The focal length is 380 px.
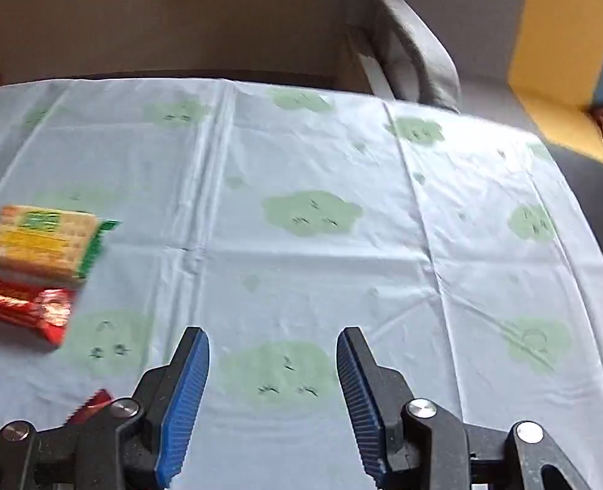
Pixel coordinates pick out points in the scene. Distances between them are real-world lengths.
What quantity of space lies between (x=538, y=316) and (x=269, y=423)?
8.26 inches

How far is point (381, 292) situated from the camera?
24.1cm

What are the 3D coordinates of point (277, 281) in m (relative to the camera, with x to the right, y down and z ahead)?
(-0.015, 0.023, 0.237)

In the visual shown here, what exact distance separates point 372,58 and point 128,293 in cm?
91.0

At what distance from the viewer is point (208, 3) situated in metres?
1.014

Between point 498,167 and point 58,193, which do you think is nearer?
point 58,193

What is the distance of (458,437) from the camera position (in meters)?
0.066

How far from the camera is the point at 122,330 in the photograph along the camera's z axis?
20.1 cm

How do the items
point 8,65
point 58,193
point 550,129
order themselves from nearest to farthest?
1. point 58,193
2. point 550,129
3. point 8,65

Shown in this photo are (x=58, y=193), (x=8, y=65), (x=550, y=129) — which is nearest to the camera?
(x=58, y=193)

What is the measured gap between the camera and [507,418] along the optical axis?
193mm

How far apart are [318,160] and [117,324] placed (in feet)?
0.662

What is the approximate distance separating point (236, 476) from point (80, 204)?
21.9cm

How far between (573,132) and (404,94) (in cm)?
53.2

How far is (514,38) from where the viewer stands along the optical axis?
80.3cm

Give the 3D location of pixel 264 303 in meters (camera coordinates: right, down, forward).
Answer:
(-0.022, 0.036, 0.226)

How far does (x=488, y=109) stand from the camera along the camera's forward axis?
773mm

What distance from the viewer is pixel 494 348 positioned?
223 mm

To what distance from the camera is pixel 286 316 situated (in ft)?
0.732

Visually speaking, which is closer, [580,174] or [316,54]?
[580,174]

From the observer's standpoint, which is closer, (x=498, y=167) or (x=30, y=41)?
(x=498, y=167)

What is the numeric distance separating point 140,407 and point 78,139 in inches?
12.14

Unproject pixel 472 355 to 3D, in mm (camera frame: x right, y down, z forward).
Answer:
(112, 72, 219)
